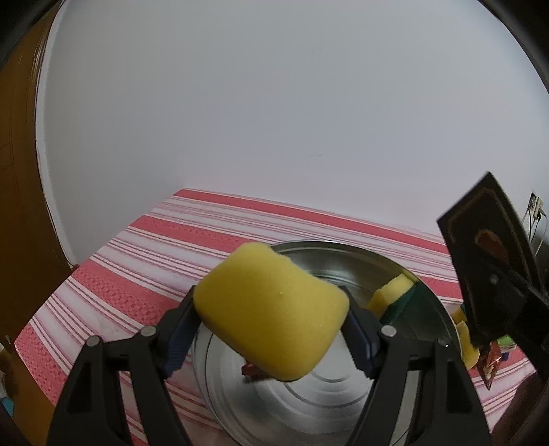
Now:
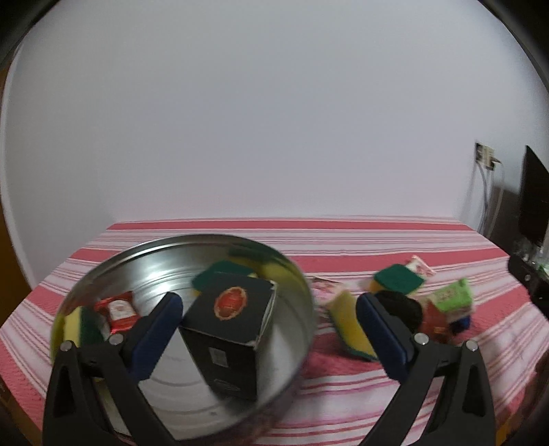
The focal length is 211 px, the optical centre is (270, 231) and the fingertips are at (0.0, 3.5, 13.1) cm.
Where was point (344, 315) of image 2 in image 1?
[462, 340]
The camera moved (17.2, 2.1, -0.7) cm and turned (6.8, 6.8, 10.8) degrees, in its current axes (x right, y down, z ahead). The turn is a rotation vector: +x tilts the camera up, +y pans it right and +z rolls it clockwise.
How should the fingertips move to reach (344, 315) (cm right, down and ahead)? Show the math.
Match in image 1: (462, 340)
Lens distortion: too large to triangulate
Depth by eye ≈ 16.0 cm
Right of the camera ≈ 6.3 cm
Down from the camera ≈ 7.1 cm
Offset = (right, down, depth) - fingertips = (6.3, 7.1, 16.0) - (0.0, 3.5, 13.1) = (6.3, 3.6, 2.9) cm
Between the fingers? no
